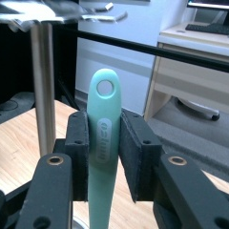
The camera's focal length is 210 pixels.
**Question:** Pick the nearer of the handle at (104, 119) and the keyboard at (217, 31). Answer in JSON.
**Answer:** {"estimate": "handle"}

**Question:** From the camera, how far is the black bar at (170, 53)? (in metres) Answer in JSON.
**Answer:** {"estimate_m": 1.13}

**Question:** what depth is the hooks at (27, 9) at
(in metres) Answer in JSON.
**Answer:** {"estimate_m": 0.12}

**Question:** Given the surface at (221, 132) and the surface at (129, 13), return the one closer to the camera. Answer in JSON.
**Answer:** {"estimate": "surface at (129, 13)"}

**Question:** The surface at (96, 143) — depth? (in metres) Answer in JSON.
**Answer:** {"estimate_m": 0.11}

**Question:** What's the distance from my viewpoint to the surface at (69, 49)? (in metres) Answer in JSON.
**Answer:** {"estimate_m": 1.63}

